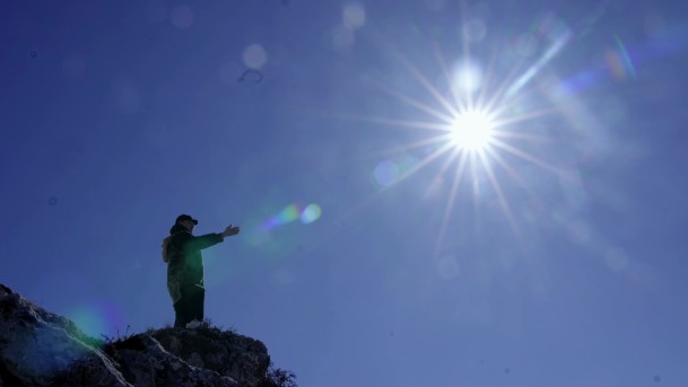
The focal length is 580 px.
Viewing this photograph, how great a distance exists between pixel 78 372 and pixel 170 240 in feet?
19.1

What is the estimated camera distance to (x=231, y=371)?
9.95 meters

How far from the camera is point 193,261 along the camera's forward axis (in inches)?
443

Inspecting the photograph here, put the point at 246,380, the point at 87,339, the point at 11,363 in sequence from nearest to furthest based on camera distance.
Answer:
the point at 11,363, the point at 87,339, the point at 246,380

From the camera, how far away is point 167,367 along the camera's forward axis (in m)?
7.26

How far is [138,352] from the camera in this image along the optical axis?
6.98 metres

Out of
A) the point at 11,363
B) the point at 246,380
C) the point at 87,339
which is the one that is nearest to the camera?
the point at 11,363

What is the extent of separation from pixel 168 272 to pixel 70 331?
513cm

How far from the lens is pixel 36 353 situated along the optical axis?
18.3ft

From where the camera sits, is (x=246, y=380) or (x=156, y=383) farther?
(x=246, y=380)

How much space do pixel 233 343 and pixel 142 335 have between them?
10.3 ft

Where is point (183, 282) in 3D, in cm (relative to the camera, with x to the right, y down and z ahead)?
(-304, 169, 1104)

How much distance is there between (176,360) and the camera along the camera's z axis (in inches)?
294

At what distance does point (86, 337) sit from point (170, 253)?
494cm

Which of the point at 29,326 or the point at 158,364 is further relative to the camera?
the point at 158,364

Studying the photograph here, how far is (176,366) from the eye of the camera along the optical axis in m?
7.36

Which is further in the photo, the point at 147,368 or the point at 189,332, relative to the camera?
the point at 189,332

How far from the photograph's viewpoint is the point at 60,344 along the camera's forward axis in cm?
576

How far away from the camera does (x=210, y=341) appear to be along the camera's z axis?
1015 cm

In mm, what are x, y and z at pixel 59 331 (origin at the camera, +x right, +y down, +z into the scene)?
(-2837, 1373, 5851)

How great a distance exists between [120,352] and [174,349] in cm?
292

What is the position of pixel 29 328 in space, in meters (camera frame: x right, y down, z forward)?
(-3.03, 1.31, 5.68)

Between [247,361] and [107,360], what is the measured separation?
174 inches
